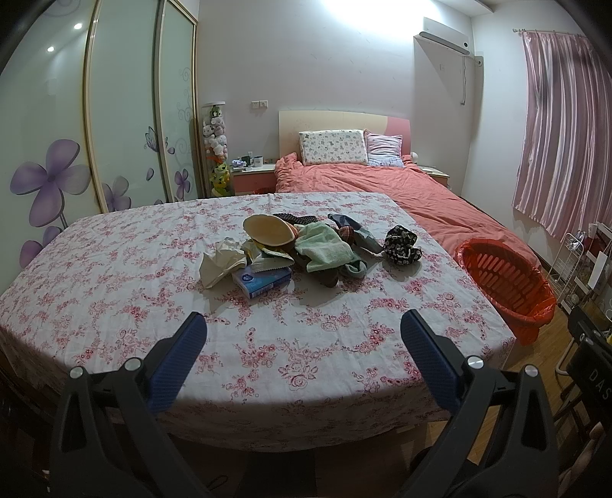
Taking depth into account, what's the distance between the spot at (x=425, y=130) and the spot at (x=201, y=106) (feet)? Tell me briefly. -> A string stretched from the spot at (x=425, y=130) to the spot at (x=201, y=106) would measure 8.4 ft.
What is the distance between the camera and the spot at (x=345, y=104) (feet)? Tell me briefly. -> The camera sees the spot at (x=345, y=104) at a depth of 7.0 ft.
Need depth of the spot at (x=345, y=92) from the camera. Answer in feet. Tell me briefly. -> The spot at (x=345, y=92) sits 6.7 ft from the camera.
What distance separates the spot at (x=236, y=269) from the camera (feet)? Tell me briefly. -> The estimated depth of the spot at (x=236, y=269) from the camera is 1.1 ft.
